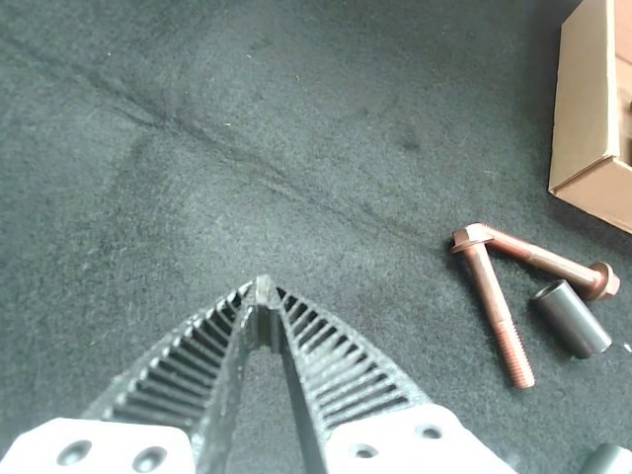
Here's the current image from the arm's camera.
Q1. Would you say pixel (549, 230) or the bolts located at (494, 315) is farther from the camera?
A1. pixel (549, 230)

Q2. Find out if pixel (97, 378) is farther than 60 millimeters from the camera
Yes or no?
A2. yes

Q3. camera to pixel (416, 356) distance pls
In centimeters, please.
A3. 18.4 centimeters

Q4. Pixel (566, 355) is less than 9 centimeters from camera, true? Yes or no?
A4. no

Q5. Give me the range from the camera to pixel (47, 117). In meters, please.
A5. 0.175 meters

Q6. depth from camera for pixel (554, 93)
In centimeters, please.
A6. 28.1 centimeters

